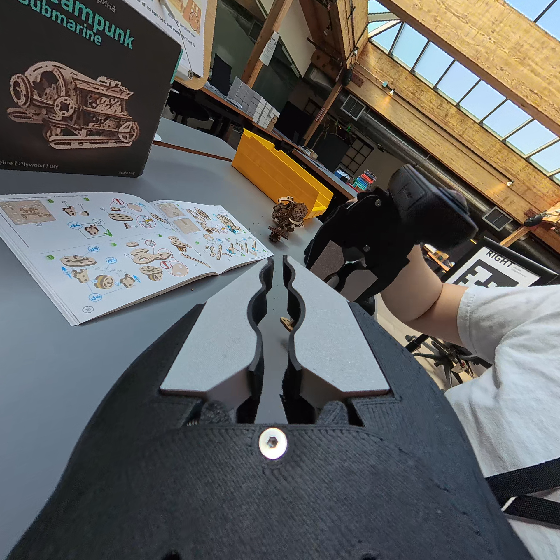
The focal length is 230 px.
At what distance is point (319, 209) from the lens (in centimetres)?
72.3

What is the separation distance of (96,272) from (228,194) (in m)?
0.370

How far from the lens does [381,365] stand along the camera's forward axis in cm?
7.1

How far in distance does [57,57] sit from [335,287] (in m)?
0.322

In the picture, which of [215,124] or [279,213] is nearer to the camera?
[279,213]

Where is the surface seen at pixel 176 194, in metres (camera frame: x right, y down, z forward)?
(-0.167, -0.137, 0.379)

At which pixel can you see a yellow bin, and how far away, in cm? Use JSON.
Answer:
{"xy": [278, 178], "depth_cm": 65.3}

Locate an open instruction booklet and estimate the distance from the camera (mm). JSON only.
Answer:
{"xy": [130, 242], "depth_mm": 233}

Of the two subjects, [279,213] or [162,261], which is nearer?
[162,261]

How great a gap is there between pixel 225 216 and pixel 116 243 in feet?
0.735

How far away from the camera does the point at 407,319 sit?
17.07 inches

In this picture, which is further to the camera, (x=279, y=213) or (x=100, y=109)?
(x=279, y=213)

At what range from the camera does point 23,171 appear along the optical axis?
231 mm

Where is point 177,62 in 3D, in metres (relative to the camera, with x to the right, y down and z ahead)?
(-0.119, -0.253, 0.274)

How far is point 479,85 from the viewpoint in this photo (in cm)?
498.8

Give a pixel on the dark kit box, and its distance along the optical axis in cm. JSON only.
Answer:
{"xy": [75, 91], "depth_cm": 21.9}

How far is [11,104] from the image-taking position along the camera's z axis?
19.3 centimetres

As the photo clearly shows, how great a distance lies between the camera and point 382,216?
0.713 feet

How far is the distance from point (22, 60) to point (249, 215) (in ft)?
1.137

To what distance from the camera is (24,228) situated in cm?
18.8
